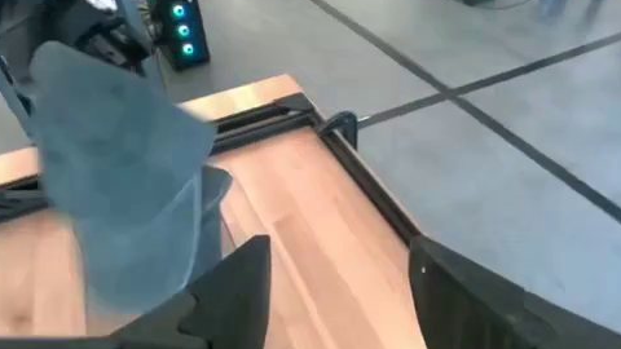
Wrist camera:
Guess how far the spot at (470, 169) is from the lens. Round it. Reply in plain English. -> The depth of the spot at (470, 169) is 197 cm.
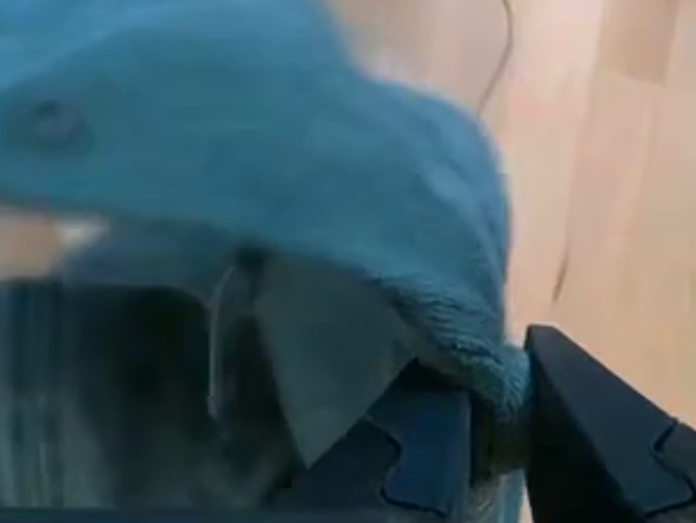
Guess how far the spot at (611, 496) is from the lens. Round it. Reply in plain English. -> The depth of the spot at (611, 496) is 6 cm.
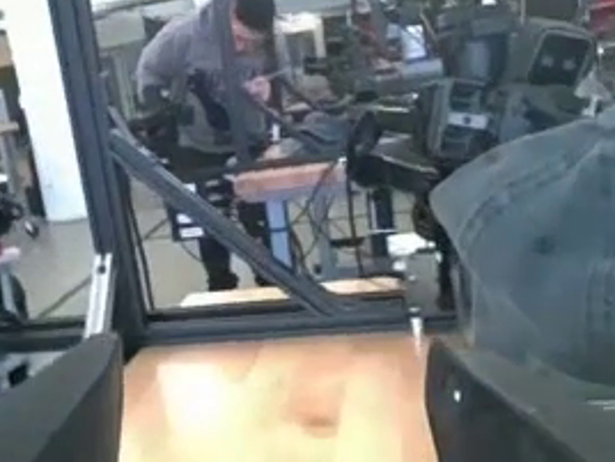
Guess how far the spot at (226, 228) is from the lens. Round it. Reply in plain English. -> The depth of the spot at (226, 228) is 79 cm.
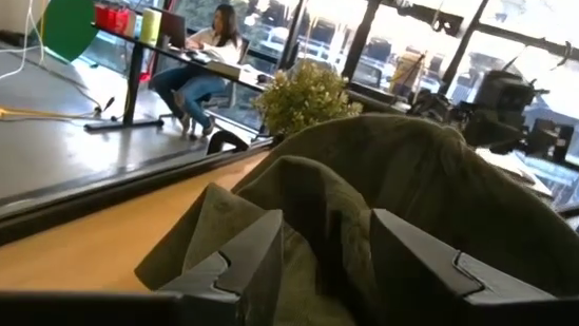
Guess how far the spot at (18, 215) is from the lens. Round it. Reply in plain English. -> The depth of the spot at (18, 215) is 32 cm.
